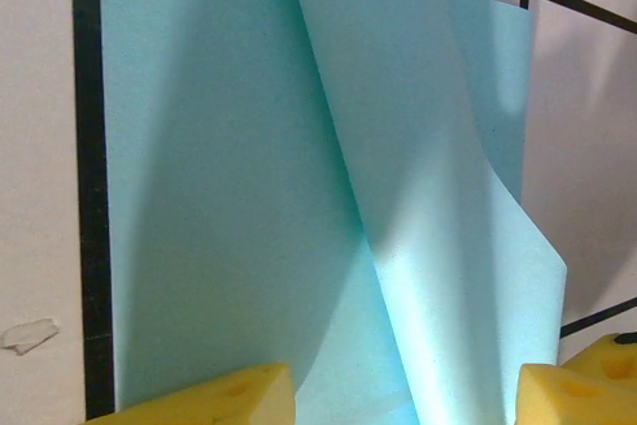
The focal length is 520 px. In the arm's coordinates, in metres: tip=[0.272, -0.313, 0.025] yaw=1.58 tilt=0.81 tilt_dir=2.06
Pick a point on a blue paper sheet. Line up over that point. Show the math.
Blue paper sheet: pixel (243, 265)
Going straight down, the gripper lands at: (346, 359)
Gap right in the picture: about -0.022 m
Gap up in the picture: about 0.024 m
Picture right, in the arm's axes = (cos(yaw), sin(yaw)) = (cos(1.58), sin(1.58)) = (-0.009, 1.000)
Picture up, in the arm's axes = (-sin(yaw), cos(yaw)) = (-1.000, -0.009)
Move = gap right * picture right + gap up * picture up = -0.022 * (-0.009, 1.000) + 0.024 * (-1.000, -0.009) = (-0.024, -0.022) m
Goal = tip + move = (0.272, -0.313) + (-0.024, -0.022) = (0.248, -0.335) m
Length of the move = sqrt((-0.024)^2 + (-0.022)^2) = 0.033 m
Lined up to begin with (within 0.02 m)? 0.033 >= 0.02, so no
